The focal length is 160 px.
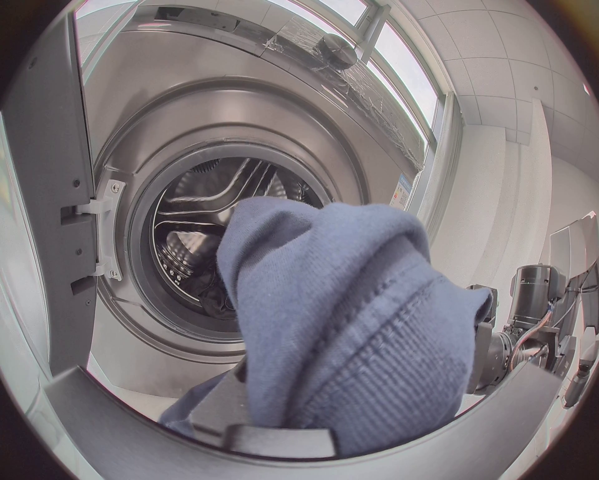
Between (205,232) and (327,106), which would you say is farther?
(205,232)

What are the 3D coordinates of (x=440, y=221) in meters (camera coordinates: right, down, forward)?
(1.901, -0.240, 1.733)

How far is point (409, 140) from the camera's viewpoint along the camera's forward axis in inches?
9.78

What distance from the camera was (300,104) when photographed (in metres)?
0.162

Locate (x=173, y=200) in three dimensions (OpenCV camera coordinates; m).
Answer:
(-0.345, -0.107, 0.370)

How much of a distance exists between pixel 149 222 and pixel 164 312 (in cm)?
13.7

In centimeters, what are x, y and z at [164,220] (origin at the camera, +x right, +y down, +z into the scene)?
(-37.9, -5.3, 37.4)

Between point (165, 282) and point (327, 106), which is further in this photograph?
point (165, 282)

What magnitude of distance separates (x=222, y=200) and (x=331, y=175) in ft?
1.057

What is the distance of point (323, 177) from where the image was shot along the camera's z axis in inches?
8.60

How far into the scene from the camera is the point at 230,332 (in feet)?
0.839

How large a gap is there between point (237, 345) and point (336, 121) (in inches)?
16.08

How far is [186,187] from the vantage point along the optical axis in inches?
14.66

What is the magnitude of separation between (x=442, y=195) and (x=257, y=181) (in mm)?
2195

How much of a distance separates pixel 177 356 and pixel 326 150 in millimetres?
429

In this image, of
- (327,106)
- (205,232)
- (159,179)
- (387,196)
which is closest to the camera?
(159,179)

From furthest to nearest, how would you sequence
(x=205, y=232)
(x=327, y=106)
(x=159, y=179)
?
1. (x=205, y=232)
2. (x=327, y=106)
3. (x=159, y=179)

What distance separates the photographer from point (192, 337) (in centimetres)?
21.9

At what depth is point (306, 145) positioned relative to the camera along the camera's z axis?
7.53 inches

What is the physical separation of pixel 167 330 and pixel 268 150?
311 millimetres

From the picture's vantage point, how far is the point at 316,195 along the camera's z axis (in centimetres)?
22.2

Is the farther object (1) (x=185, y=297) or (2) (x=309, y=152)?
(1) (x=185, y=297)

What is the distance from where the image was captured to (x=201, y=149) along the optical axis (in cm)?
14.1
